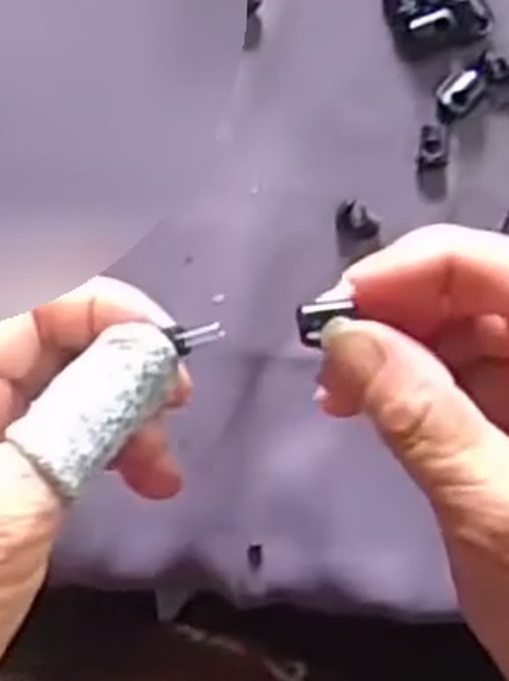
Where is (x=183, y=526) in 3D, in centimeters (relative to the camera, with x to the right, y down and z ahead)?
(-2.2, 5.7, 34.9)

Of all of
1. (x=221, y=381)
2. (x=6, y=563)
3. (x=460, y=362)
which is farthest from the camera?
(x=221, y=381)

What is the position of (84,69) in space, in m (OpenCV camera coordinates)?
(-0.054, -0.087, 0.350)

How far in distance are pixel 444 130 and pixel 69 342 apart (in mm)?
155

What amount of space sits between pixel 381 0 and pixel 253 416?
141mm

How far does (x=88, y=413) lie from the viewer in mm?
263

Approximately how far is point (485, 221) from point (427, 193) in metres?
0.02

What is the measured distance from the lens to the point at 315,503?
355 millimetres

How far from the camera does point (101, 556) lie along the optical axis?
0.35 m

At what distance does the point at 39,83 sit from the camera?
0.35 meters

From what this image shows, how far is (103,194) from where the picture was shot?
1.149 feet

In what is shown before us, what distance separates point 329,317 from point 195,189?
0.10 m

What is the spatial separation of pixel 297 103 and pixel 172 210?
5.3 cm

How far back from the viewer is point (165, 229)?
349mm

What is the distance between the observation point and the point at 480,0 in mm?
365

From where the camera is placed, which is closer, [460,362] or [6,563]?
[6,563]

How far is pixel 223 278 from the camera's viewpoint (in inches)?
13.68

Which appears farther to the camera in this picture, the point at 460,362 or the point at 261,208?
the point at 261,208

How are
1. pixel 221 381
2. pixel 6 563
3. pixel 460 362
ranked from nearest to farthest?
1. pixel 6 563
2. pixel 460 362
3. pixel 221 381

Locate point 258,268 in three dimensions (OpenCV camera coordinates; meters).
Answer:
(0.001, -0.023, 0.349)

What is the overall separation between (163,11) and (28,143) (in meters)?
0.06

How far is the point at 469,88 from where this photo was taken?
1.193 feet
